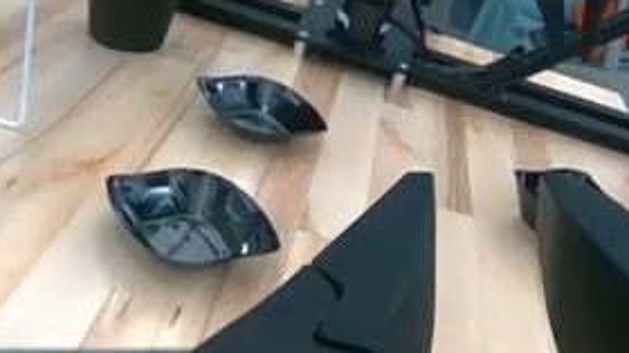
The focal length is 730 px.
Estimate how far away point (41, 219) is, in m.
0.43
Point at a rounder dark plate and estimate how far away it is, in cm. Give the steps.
Pixel: (187, 212)
Endpoints: (124, 224), (262, 209)
Size in the image = sqrt((262 - 124)^2 + (224 - 209)^2) = 139 px
Physical size: about 8.2 cm
Depth = focal length * physical size / size in the image = 730 * 8.2 / 139 = 43.1 cm
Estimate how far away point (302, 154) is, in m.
0.59
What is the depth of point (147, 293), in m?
0.41
